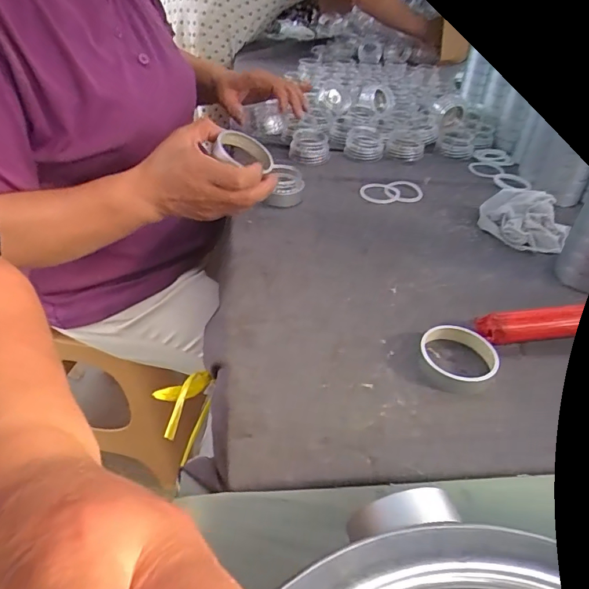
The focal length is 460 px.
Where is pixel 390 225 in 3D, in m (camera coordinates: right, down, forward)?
(0.119, -0.086, 0.566)

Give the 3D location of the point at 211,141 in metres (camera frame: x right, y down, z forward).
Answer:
(-0.086, -0.160, 0.476)

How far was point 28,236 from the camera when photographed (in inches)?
19.21

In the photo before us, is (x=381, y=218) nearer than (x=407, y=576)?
No

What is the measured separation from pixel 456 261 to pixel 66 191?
42.8 cm

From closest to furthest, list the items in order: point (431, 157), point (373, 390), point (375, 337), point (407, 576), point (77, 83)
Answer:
point (407, 576) → point (373, 390) → point (375, 337) → point (77, 83) → point (431, 157)

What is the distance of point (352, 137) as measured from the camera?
0.719 m

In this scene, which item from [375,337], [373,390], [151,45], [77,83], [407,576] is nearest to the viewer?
[407,576]

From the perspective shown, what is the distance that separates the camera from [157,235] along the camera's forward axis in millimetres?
610

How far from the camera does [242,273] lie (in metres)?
0.491

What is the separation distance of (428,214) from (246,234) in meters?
0.232

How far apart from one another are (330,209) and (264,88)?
19.9 centimetres

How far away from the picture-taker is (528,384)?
379 millimetres

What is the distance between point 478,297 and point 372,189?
0.234 metres

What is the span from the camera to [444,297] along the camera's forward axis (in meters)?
0.469

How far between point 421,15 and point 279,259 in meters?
1.105

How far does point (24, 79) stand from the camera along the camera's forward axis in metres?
0.448

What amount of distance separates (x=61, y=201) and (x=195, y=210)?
14.6cm

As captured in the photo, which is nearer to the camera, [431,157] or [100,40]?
[100,40]

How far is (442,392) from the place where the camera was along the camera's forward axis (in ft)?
1.220

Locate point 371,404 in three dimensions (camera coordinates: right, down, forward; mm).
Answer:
(61, 88, 364)

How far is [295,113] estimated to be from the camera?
2.200 feet

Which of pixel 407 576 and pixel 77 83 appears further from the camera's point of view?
pixel 77 83
